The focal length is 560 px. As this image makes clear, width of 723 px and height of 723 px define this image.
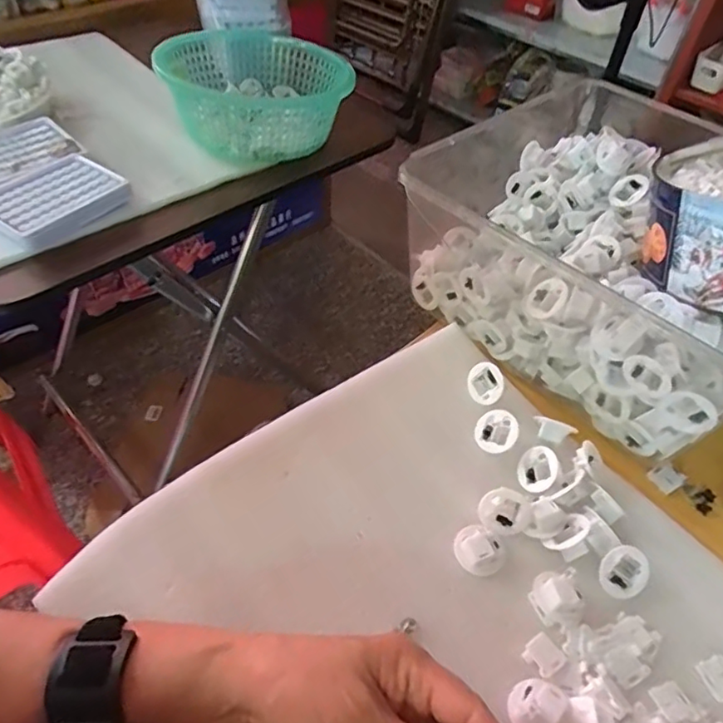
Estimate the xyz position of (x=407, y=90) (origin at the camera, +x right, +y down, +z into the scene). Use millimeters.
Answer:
(169, -993, 2050)

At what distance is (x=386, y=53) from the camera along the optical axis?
213.7 centimetres

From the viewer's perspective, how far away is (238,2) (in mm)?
786

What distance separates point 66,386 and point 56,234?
34.50 inches

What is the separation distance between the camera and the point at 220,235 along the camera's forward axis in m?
1.481

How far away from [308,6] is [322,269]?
678 mm

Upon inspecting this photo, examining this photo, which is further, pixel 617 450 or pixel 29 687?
pixel 617 450

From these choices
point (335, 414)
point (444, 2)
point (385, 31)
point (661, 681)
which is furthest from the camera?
point (385, 31)

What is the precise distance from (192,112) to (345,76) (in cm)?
19.3

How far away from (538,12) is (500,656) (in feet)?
7.071

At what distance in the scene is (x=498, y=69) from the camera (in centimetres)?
220.3

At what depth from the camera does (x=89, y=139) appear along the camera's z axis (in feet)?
2.494

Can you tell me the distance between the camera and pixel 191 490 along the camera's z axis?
0.366 metres

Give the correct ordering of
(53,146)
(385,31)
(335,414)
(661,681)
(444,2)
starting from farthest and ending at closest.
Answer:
(385,31) → (444,2) → (53,146) → (335,414) → (661,681)

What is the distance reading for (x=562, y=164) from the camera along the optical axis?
21.12 inches

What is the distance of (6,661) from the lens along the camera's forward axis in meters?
0.274

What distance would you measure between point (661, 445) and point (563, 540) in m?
0.110

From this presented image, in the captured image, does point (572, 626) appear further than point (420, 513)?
No

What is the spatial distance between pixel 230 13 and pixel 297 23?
63.8cm

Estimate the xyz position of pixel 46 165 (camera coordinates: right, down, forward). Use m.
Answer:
(-0.356, -0.221, 0.631)

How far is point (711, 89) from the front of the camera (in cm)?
159.4

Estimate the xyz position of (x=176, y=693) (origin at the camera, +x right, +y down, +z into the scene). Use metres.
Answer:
(-0.089, 0.160, 0.270)
